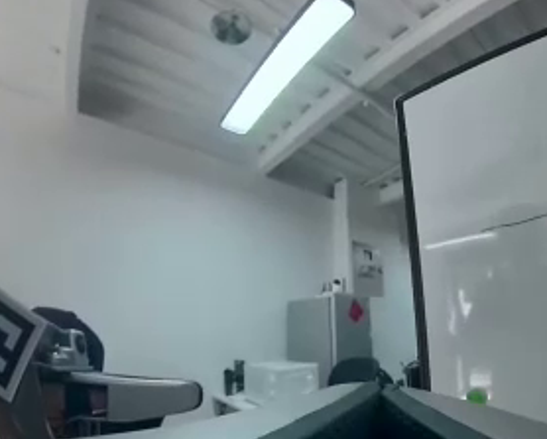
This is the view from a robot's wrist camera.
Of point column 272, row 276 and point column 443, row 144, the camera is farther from point column 272, row 276.
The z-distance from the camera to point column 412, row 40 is 1.59 metres.
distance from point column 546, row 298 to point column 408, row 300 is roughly 3.52 metres
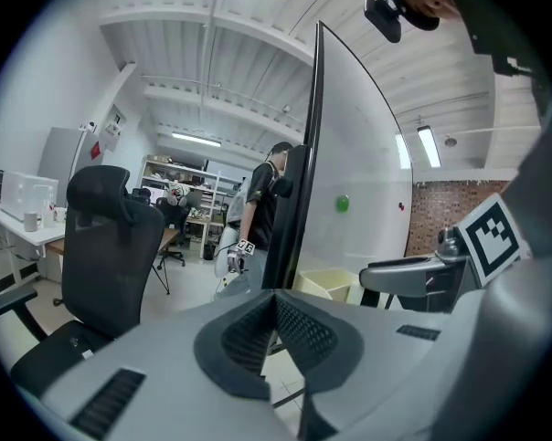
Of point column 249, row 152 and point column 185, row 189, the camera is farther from point column 249, row 152.
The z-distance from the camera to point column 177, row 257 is 2.06 metres.
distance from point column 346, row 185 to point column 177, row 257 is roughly 2.69 metres
